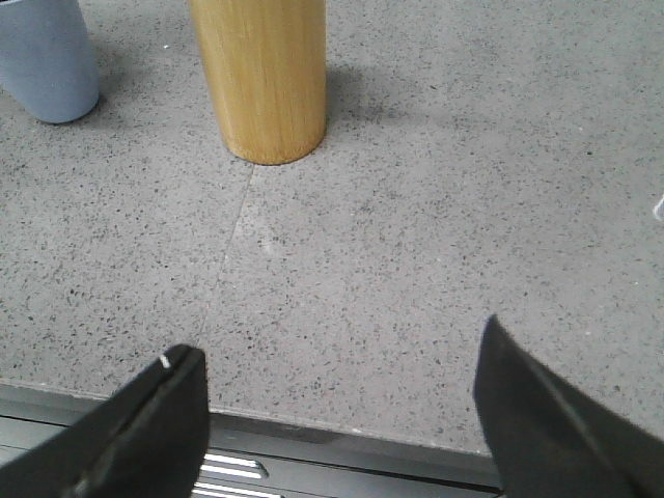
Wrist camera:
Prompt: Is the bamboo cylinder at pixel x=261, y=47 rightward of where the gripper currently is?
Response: no

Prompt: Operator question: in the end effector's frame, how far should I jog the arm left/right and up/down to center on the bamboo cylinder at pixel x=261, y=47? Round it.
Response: left by 0.04 m; up by 0.07 m

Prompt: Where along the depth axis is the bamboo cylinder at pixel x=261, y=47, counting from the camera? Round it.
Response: 0.29 m

